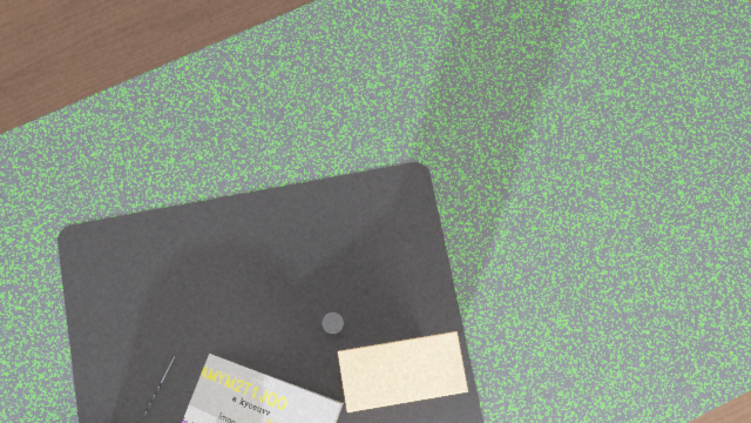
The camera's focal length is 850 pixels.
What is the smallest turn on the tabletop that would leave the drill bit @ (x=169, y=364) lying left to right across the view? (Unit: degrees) Around 65 deg
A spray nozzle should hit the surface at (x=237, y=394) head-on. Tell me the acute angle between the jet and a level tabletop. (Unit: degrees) Around 50 deg
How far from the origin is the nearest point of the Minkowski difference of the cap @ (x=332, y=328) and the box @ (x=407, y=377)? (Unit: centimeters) Around 2.7 cm
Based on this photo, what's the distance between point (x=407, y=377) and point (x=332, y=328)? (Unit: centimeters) Around 19.8 cm
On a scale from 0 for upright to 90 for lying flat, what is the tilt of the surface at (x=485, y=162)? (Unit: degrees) Around 90 deg
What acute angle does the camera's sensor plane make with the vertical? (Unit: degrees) Around 78 deg
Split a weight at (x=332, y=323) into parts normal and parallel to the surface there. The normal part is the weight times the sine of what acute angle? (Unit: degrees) Around 90 deg
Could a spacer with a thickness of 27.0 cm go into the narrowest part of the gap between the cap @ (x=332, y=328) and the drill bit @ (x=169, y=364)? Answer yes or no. No
